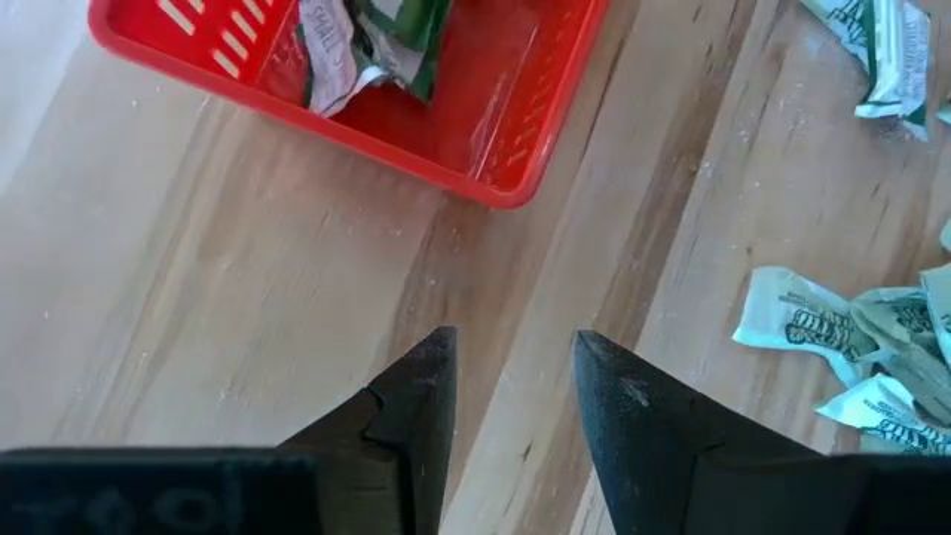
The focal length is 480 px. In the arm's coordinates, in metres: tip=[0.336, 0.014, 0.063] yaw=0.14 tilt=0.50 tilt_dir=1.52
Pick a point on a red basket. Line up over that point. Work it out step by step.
Red basket: at (470, 141)
Going straight down, the gripper lands at: (489, 349)
Gap right in the picture ≈ -0.008 m
Gap up in the picture ≈ 0.074 m
Picture right, in the arm's axes = (cos(yaw), sin(yaw)) = (cos(0.14), sin(0.14)) = (0.990, 0.140)
Picture up, in the arm's axes = (-sin(yaw), cos(yaw)) = (-0.140, 0.990)
Move = gap right * picture right + gap up * picture up = -0.008 * (0.990, 0.140) + 0.074 * (-0.140, 0.990) = (-0.018, 0.072) m
New position = tip + move = (0.336, 0.014) + (-0.018, 0.072) = (0.318, 0.086) m
Length of the move = sqrt((-0.018)^2 + 0.072^2) = 0.074 m
Lined up to begin with (within 0.02 m)? 0.074 >= 0.02, so no
